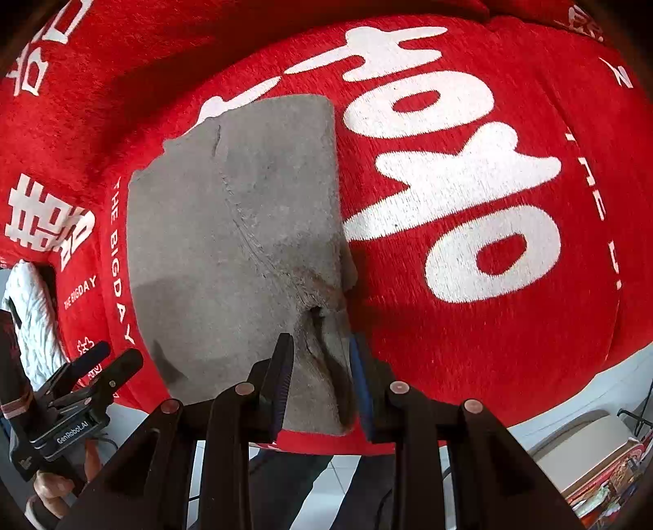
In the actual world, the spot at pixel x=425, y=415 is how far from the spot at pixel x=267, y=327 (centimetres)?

I'd say 11.7 centimetres.

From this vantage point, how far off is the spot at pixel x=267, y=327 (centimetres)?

Approximately 15.8 centimetres.

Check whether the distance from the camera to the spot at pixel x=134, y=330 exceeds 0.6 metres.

Nope

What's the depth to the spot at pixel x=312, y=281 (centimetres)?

14.6 centimetres or so.

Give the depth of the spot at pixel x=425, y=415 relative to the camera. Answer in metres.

About 0.061 metres from the camera.

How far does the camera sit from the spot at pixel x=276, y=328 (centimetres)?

I'd estimate 15.6 centimetres.

